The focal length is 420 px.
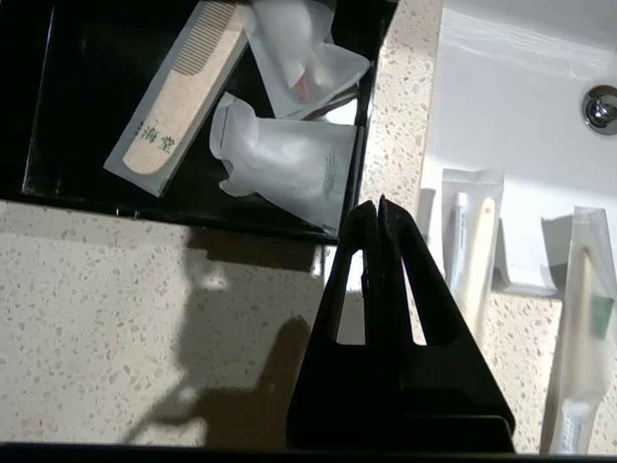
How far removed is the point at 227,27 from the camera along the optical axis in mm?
265

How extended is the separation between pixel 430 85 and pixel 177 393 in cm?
26.8

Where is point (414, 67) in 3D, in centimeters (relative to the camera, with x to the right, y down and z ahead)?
(7.8, -11.8, 29.7)

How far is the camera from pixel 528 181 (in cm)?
43.1

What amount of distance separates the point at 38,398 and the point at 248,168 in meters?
0.187

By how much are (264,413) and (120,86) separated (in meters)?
0.222

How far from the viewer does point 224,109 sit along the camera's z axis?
247 mm

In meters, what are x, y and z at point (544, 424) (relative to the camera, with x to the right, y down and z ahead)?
(0.159, 0.130, 0.264)

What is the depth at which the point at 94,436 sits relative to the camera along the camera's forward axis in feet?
0.852

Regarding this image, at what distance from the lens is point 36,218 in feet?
0.890

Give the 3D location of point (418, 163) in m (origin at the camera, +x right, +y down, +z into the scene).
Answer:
(0.077, -0.048, 0.288)

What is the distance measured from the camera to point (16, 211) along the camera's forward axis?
0.272 m

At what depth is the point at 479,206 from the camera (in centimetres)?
27.6

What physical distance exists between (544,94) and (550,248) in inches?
6.65

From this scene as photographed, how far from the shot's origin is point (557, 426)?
0.823ft

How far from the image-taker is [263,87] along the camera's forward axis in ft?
0.888

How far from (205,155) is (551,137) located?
0.376 m

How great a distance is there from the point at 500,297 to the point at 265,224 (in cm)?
16.4
